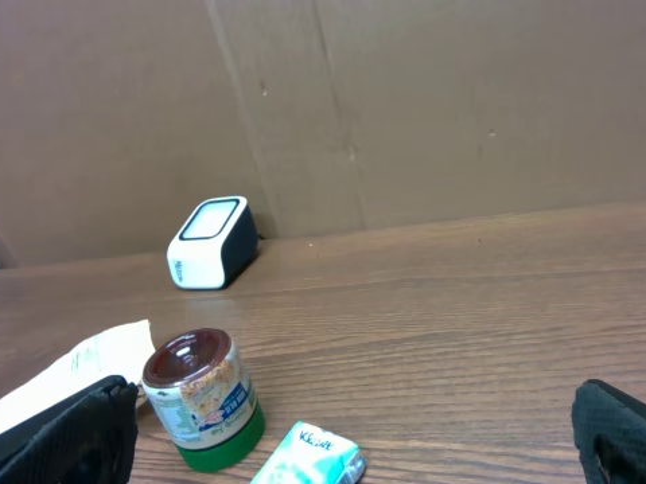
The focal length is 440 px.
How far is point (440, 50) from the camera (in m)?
0.536
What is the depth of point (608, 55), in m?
0.501
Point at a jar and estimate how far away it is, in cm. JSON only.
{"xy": [201, 395], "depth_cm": 29.1}
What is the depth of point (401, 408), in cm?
33.6
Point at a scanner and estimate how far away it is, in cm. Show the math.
Location: (211, 242)
Endpoints: (171, 243), (257, 243)
Size in pixels = 257 - 171 = 86 px
Actual size: about 11.7 cm
Depth = focal length * actual size / size in pixels = 440 * 11.7 / 86 = 59.9 cm
